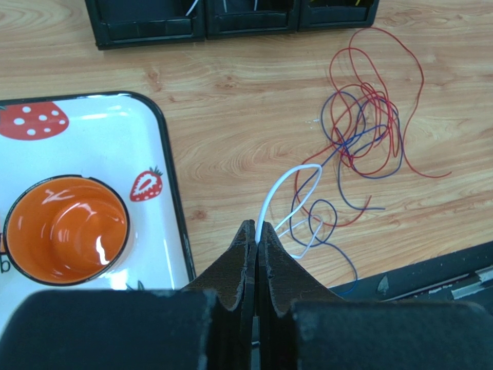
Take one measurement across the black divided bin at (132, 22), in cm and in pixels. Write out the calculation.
Actual span ~ 11.8 cm
Edges: (92, 24), (204, 24)
Apparent span = 204 - 92 = 112 px
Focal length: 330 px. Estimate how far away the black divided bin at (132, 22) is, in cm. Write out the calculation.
Depth = focal length * actual span / apparent span = 330 * 11.8 / 112 = 34.8 cm
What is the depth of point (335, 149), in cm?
44.2
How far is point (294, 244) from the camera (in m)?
0.40
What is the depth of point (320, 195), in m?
0.42
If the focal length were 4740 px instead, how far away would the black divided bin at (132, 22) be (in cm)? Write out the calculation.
Depth = focal length * actual span / apparent span = 4740 * 11.8 / 112 = 499.4 cm
